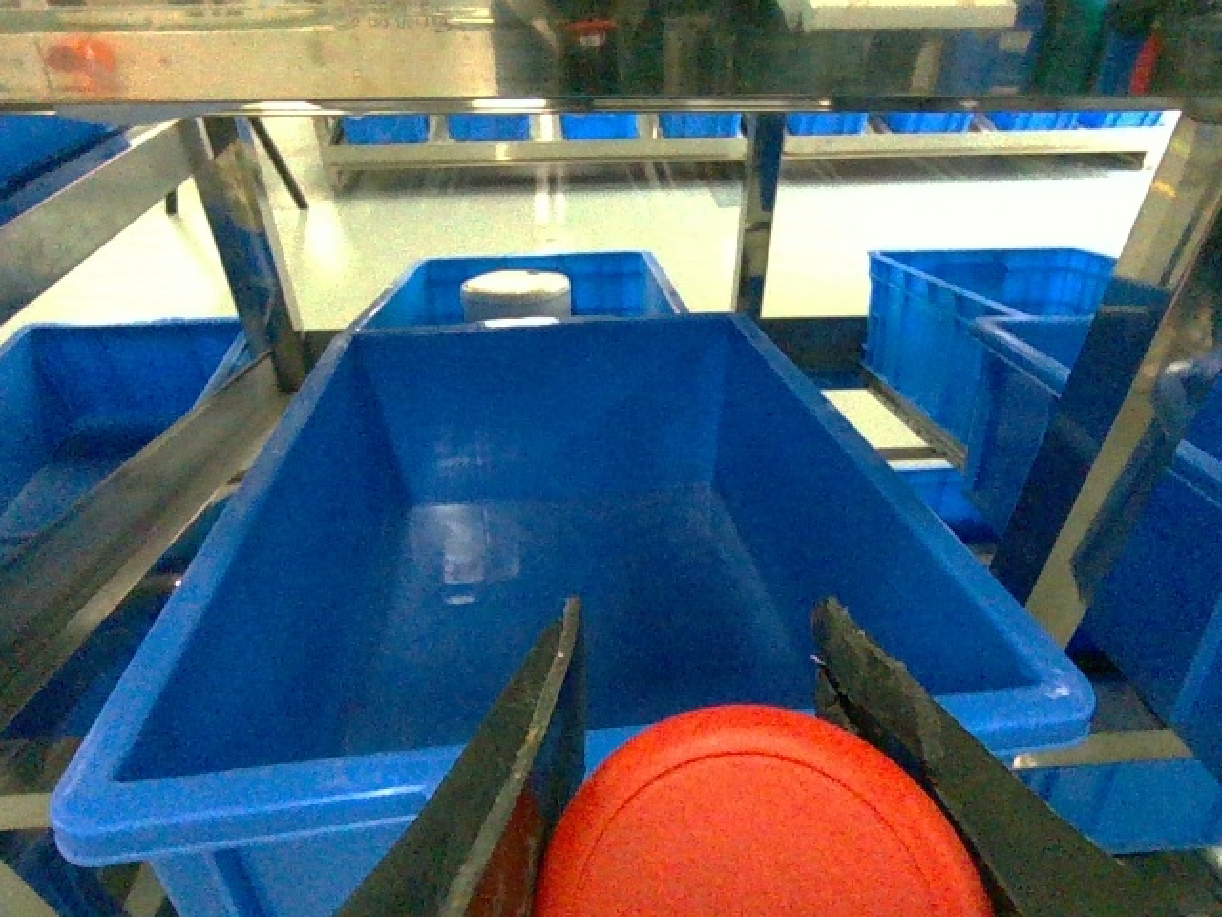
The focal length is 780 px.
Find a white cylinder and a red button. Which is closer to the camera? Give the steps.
White cylinder: pixel (516, 298), depth: about 96.7 cm
Red button: pixel (762, 824), depth: about 6.5 cm
Comparison: 6.5 < 96.7
Closer: red button
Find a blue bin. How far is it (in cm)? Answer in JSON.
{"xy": [573, 574], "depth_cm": 64.7}
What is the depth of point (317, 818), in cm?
23.7
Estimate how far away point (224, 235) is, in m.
0.964
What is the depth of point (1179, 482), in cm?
45.9
